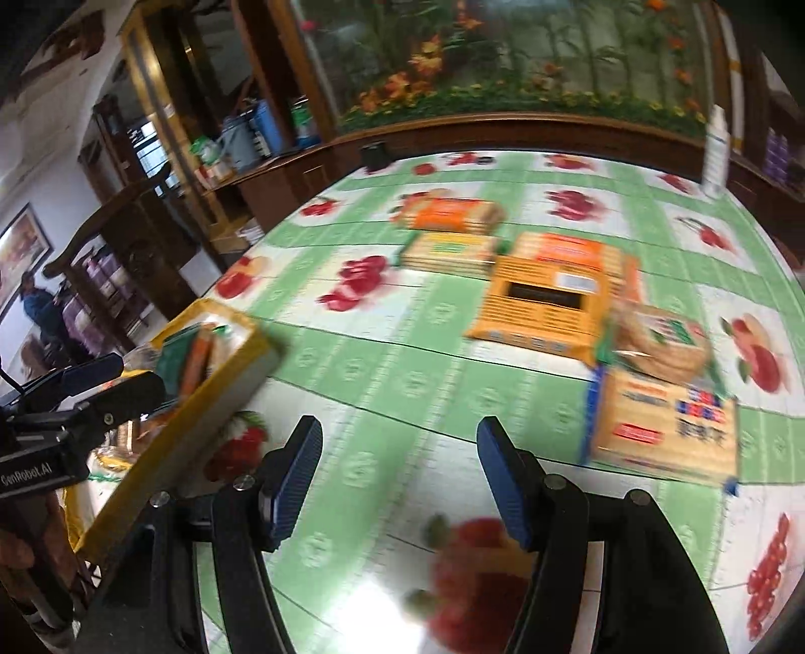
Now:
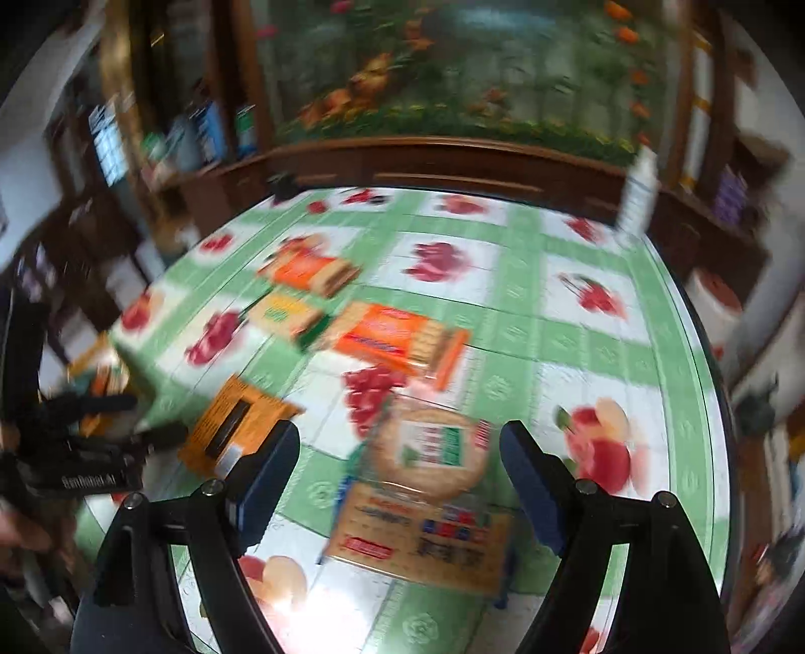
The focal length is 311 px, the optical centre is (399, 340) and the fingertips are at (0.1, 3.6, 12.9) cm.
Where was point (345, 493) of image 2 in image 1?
[602, 383]
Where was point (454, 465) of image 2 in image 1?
[691, 345]
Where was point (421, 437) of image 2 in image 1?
[657, 324]
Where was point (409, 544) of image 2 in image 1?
[670, 425]
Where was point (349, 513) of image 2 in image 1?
[614, 400]
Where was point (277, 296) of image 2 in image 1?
[432, 235]
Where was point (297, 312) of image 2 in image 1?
[472, 243]
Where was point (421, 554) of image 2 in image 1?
[681, 435]
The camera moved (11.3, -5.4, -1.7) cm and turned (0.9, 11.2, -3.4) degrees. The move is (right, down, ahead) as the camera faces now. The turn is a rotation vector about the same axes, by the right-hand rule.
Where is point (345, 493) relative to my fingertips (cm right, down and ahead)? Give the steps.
Match in image 1: (602, 383)
Lens distortion: too large to triangulate
Estimated depth ~ 17.6 cm
Right of the camera ~ -3.3 cm
Down from the camera ~ 9.6 cm
Offset = (right, down, depth) - fingertips = (-3.3, 9.6, 17.6) - (0.1, 3.6, 12.9) = (-3.4, 6.0, 4.7) cm
Is that point where the fingertips would close? no
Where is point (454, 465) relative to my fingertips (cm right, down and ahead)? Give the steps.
Match in image 1: (691, 345)
Lens distortion: too large to triangulate
Estimated depth ~ 17.4 cm
Right of the camera ~ 3.3 cm
Down from the camera ~ 7.5 cm
Offset = (right, down, depth) - fingertips = (3.3, 7.5, 17.4) - (0.1, 3.6, 12.9) = (3.2, 3.9, 4.5) cm
Is that point where the fingertips would close? no
